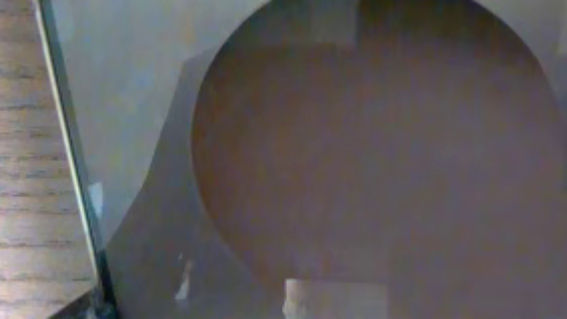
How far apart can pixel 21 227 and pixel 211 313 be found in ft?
0.110

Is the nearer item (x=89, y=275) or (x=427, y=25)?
(x=427, y=25)

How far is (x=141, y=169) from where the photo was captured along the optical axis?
8.5 cm

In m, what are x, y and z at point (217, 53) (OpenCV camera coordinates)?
(-0.007, -0.012, 0.077)

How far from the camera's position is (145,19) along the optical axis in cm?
7.8

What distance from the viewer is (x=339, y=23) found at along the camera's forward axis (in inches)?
2.87

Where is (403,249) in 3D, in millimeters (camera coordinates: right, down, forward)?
(15, 11, 82)

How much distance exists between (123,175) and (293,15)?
0.030 m

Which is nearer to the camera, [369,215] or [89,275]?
[369,215]

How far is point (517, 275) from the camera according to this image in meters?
0.080

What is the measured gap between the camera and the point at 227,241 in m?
0.086

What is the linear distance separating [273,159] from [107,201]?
22mm

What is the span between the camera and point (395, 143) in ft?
0.252

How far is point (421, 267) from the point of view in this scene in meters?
0.082

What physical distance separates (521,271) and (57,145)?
6.6 cm

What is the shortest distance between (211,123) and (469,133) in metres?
0.031

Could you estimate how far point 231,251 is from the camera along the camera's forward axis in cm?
8.7

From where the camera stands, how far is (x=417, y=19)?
71 millimetres

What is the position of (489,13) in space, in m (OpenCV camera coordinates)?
(0.023, -0.016, 0.069)

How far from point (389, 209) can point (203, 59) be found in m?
0.029
